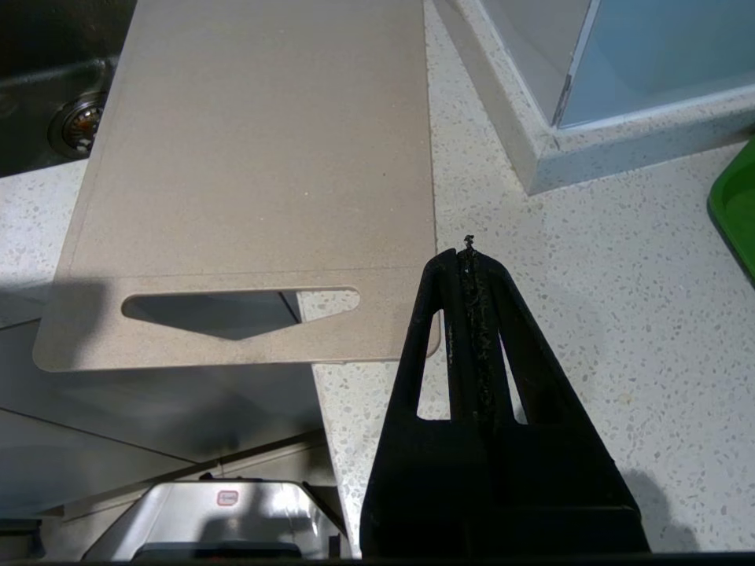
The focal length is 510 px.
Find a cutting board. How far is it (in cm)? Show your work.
Position in the image: (258, 181)
Opposite edges: (82, 185), (432, 185)
Size in pixels = 432 − 82 = 350 px
Physical size ≈ 26.3 cm
Depth = focal length × physical size / size in pixels = 510 × 26.3 / 350 = 38.3 cm
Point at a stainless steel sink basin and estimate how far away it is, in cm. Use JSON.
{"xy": [13, 57], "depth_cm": 66.3}
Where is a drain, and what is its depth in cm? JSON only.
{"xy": [72, 130], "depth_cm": 66.3}
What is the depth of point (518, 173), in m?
0.37
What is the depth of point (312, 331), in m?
0.31
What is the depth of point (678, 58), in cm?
30.6
